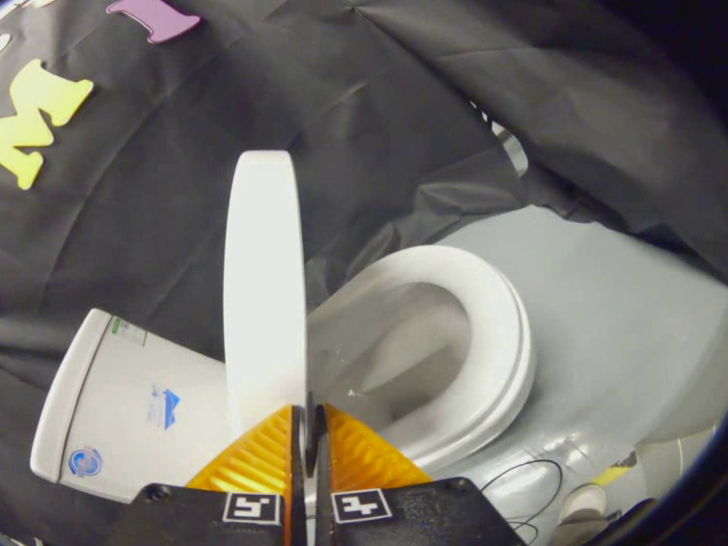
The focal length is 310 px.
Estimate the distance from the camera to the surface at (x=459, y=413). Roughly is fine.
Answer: 11 inches
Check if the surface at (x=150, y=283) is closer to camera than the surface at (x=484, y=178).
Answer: yes
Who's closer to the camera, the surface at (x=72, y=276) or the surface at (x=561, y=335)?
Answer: the surface at (x=561, y=335)
